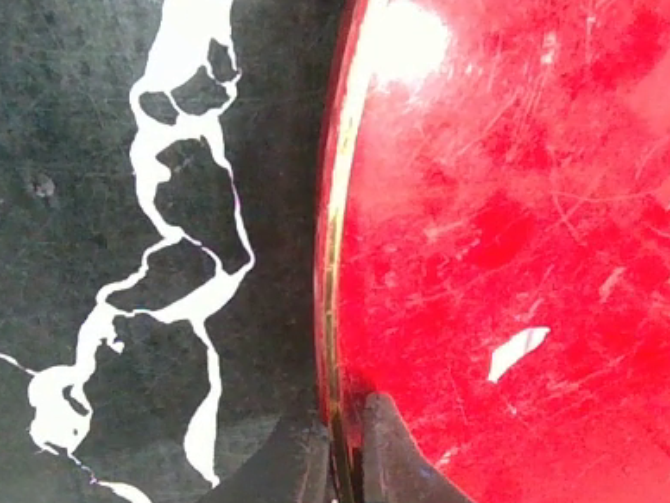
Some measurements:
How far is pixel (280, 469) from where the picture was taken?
About 9.8 centimetres
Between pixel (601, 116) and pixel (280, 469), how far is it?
About 8.2 centimetres
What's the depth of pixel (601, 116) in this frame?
About 13.2 centimetres
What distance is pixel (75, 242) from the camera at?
About 12.4 centimetres
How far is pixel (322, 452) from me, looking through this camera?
About 10.7 centimetres
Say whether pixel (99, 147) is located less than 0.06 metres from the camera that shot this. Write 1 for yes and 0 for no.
0
